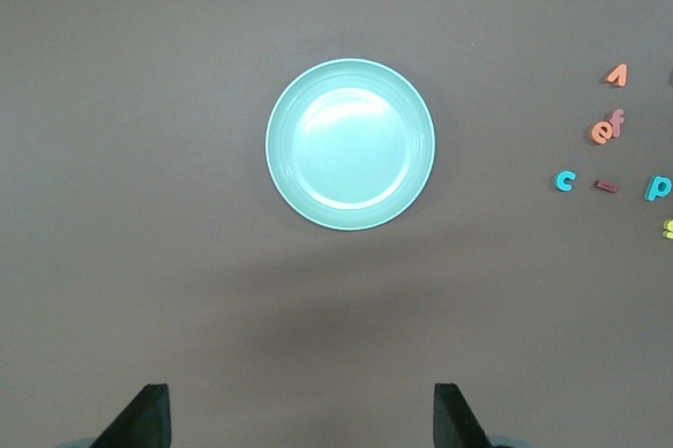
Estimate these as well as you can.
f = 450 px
Query: How far to the side of the end effector does the green plate at [349, 132] lie? (in cm) Tell me briefly.
Result: About 3.1 cm to the right, I think.
Query: Along the viewing direction, how far away is the green plate at [349, 132]? (in cm) Tell me briefly.
Result: Looks like 53.5 cm.
Query: In its own camera frame, must the tool tip rise or drop to point straight at the green plate at [349, 132]? Tell me briefly.
Result: Up, in the camera frame.
